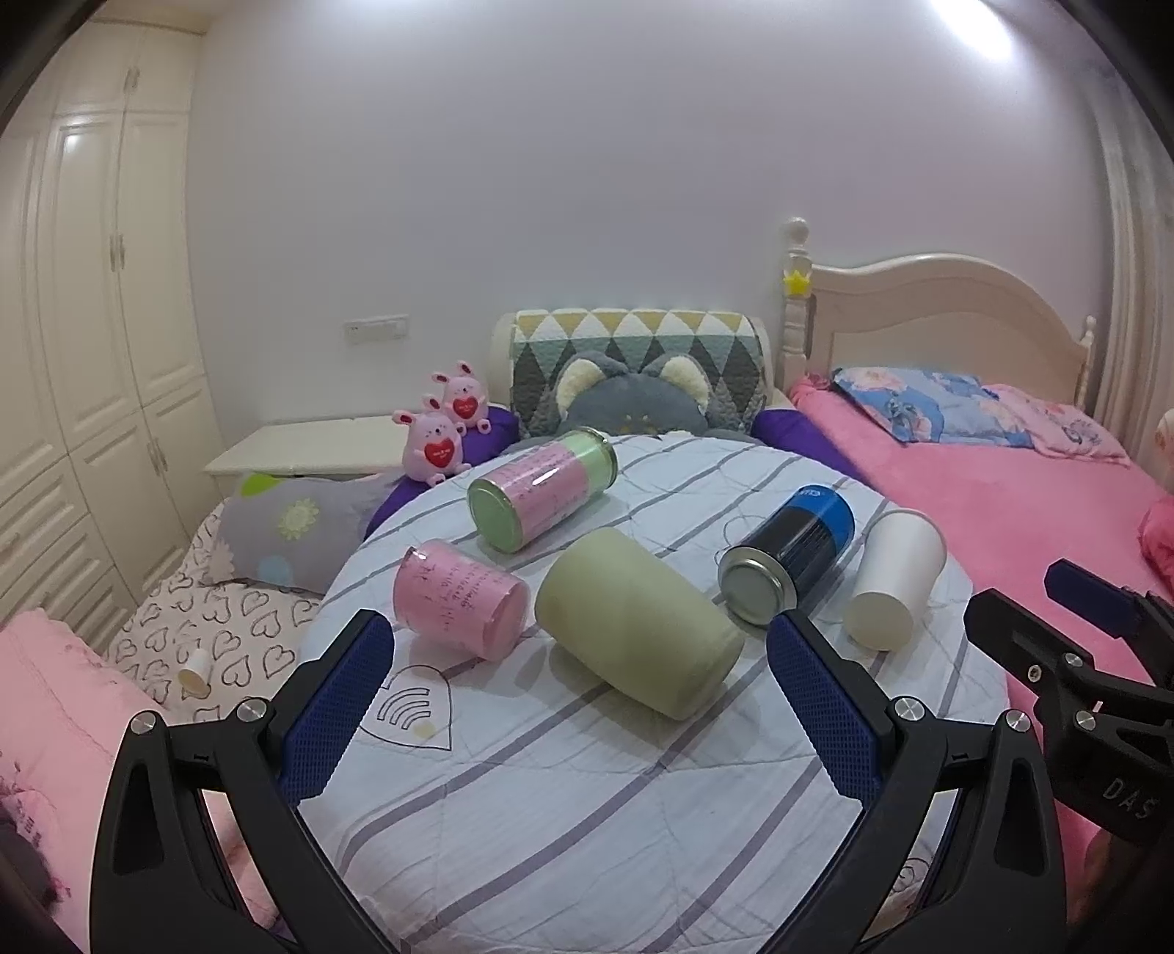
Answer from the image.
**how far apart the pink-and-green can at (541, 489) and the pale green cup at (637, 622)
Report lengths in cm.**
16.8cm

**How far would I have to move to get from the white paper cup at (894, 578) to the small pink cup at (459, 607) in a straight line? Report lengths in cm.**
26.8cm

**Estimate the actual length of the pink-and-green can at (541, 489). Report lengths in cm.**
14.3cm

**how wide the pink-and-green can at (541, 489) is? Report lengths in cm.**
6.3cm

**which one closer to camera, the striped cloth at (588, 793) or the blue-black can at (789, 562)?**
the striped cloth

